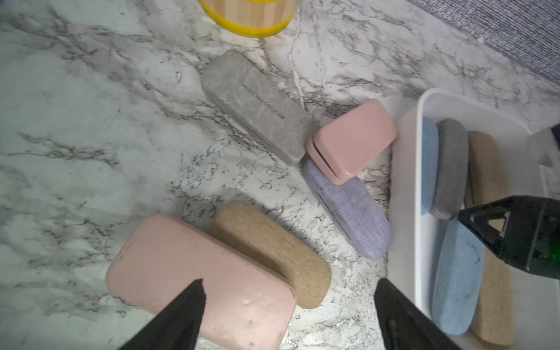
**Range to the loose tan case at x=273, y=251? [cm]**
roughly 22.0 centimeters

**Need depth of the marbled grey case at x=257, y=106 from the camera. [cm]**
roughly 25.0 centimeters

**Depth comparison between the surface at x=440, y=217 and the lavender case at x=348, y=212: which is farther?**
the surface at x=440, y=217

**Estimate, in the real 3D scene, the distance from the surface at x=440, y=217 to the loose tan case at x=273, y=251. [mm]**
roughly 263 millimeters

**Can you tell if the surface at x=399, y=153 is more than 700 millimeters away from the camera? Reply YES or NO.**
NO

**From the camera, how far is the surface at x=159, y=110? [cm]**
roughly 25.2 centimeters

